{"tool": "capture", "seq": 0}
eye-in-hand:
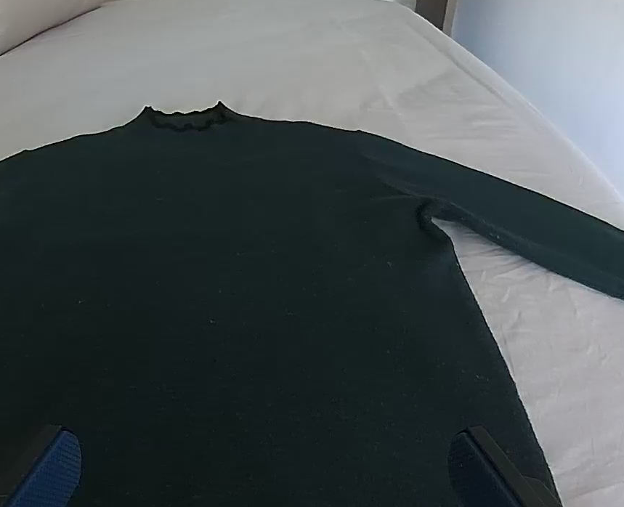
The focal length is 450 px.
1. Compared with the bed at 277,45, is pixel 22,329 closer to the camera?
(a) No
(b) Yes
(b)
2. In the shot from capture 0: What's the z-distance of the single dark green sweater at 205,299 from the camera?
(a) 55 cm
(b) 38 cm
(b)
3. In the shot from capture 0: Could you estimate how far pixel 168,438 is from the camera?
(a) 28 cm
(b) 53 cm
(a)
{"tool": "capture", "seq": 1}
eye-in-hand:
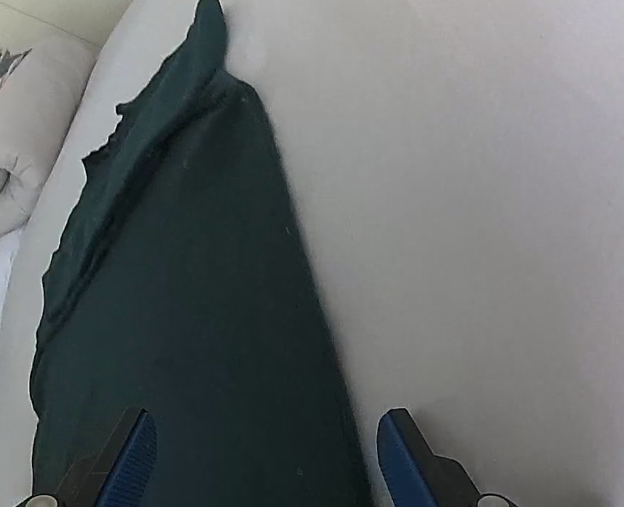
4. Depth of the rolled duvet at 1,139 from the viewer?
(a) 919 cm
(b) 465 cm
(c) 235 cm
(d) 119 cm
(d)
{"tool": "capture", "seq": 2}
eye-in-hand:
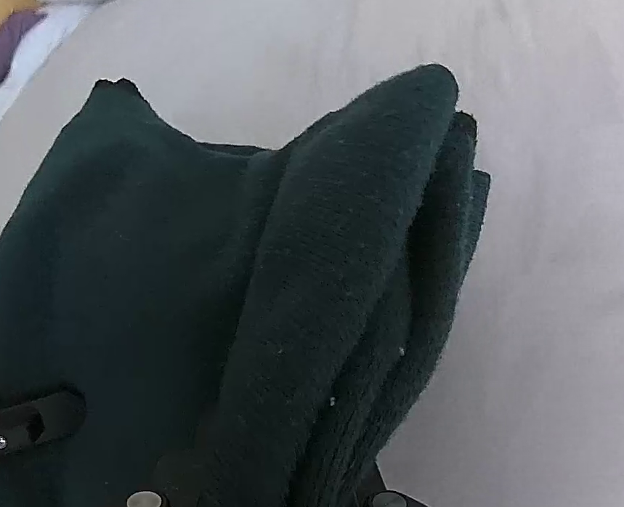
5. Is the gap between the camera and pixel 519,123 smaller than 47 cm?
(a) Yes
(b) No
(a)
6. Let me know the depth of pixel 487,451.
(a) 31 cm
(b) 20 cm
(b)
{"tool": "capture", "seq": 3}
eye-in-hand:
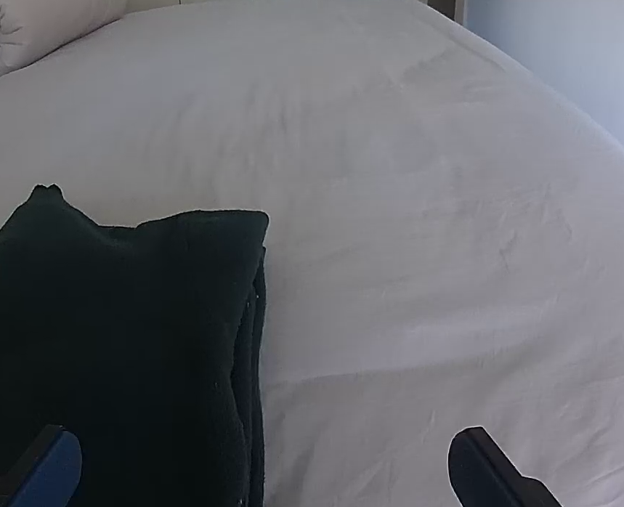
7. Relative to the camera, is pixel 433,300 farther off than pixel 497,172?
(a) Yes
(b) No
(b)
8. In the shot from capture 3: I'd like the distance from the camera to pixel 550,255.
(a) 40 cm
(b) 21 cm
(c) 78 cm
(a)
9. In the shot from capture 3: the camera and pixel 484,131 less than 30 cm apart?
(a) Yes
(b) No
(b)
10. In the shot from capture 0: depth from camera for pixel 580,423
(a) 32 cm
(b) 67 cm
(a)
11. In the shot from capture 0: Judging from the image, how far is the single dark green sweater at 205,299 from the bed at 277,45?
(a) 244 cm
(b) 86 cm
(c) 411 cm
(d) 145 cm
(b)
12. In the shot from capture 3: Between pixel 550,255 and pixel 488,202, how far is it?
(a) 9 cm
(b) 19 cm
(a)
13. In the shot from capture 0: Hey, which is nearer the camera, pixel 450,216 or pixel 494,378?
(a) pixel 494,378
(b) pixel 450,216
(a)
